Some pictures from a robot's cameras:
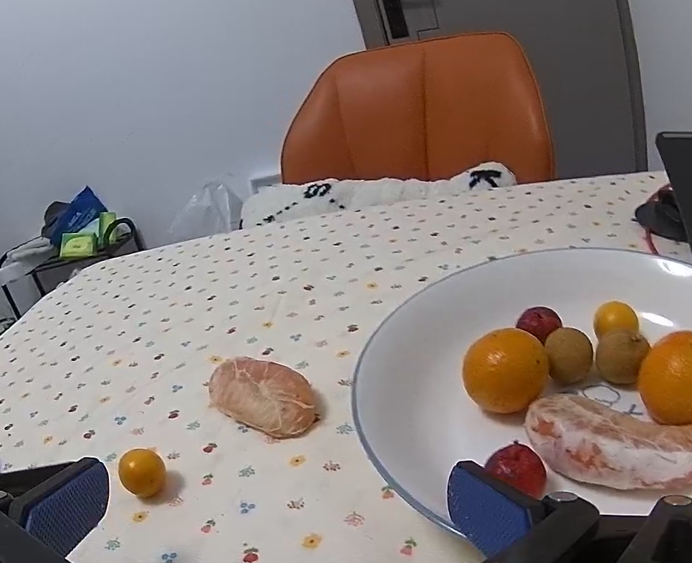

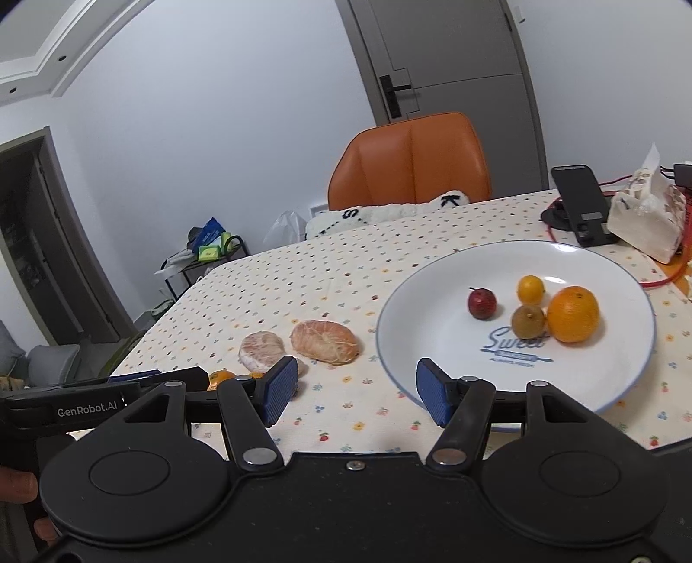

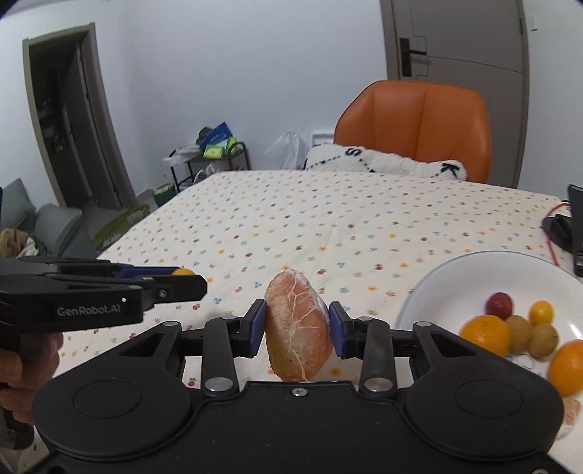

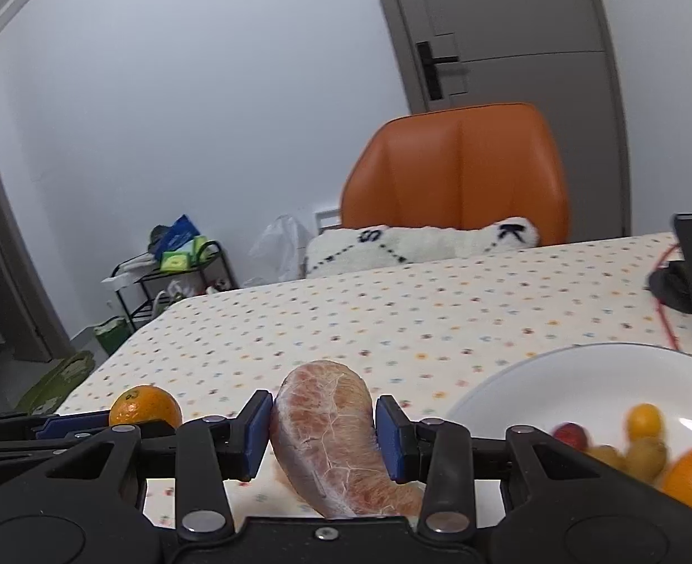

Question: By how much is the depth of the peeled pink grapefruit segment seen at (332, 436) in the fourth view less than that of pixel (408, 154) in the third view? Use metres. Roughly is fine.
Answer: 0.6 m

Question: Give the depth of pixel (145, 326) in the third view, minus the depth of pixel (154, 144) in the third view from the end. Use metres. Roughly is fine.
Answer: -1.5 m

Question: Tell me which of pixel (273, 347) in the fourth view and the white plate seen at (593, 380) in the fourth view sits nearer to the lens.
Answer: the white plate seen at (593, 380) in the fourth view

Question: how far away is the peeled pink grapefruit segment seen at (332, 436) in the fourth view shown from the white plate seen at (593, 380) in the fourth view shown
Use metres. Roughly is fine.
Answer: 0.2 m

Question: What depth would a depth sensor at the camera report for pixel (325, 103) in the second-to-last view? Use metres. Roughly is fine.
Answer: 1.5 m

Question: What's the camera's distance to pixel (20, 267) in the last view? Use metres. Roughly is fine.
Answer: 2.1 m

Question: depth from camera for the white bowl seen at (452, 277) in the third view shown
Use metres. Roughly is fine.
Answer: 0.2 m

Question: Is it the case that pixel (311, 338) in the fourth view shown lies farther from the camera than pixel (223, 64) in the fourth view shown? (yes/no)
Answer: no

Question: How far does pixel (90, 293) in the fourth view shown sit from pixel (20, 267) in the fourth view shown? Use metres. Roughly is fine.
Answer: 0.5 m

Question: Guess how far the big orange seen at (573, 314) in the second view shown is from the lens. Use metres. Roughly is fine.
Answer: 0.2 m

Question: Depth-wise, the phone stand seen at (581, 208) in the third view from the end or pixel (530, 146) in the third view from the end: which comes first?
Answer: the phone stand seen at (581, 208) in the third view from the end

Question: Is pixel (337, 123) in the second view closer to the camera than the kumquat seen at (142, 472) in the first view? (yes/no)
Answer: no

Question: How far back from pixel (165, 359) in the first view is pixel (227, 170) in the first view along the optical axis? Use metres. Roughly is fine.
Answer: 1.5 m

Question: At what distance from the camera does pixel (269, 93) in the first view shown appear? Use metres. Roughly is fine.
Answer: 1.7 m

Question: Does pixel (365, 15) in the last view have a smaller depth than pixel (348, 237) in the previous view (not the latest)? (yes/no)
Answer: no

